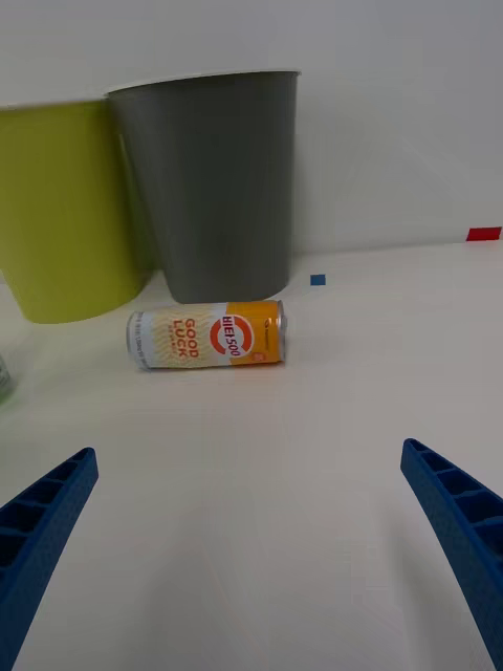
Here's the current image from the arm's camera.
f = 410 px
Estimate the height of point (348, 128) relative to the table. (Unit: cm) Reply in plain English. It's 16.5 cm up.
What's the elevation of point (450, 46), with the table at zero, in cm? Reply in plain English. It's 23.8 cm up.
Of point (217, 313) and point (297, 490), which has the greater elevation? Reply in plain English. It's point (217, 313).
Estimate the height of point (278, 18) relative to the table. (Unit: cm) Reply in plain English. It's 28.8 cm up.
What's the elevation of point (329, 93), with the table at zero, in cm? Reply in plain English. Its height is 20.7 cm.
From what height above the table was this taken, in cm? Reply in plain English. The camera is at 19.2 cm.
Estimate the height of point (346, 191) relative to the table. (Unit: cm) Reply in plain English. It's 8.7 cm up.
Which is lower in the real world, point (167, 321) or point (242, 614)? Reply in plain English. Point (242, 614) is lower.
